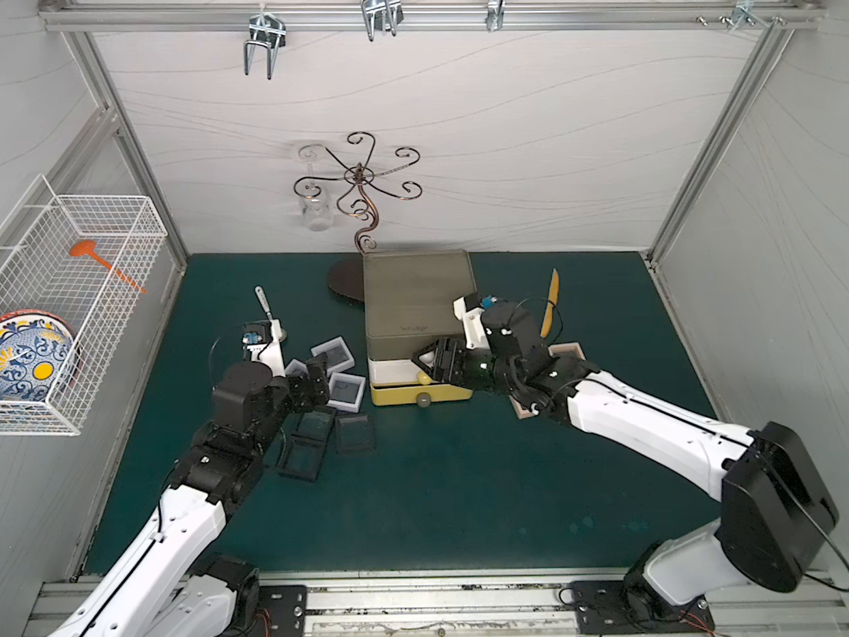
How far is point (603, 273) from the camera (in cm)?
120.8
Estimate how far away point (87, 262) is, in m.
0.787
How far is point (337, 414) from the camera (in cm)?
96.4
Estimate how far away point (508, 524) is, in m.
0.834
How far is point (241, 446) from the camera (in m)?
0.593
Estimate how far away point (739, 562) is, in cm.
47.8
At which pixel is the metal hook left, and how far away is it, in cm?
(270, 31), 80.1 cm
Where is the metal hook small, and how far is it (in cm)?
(494, 18), 79.3 cm
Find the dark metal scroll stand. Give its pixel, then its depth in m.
(355, 201), 0.860 m
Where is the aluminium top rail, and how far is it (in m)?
(55, 17), 0.787 m
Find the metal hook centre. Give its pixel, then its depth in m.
(381, 9), 0.782 m
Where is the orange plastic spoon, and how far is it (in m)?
(85, 248), 0.798 m
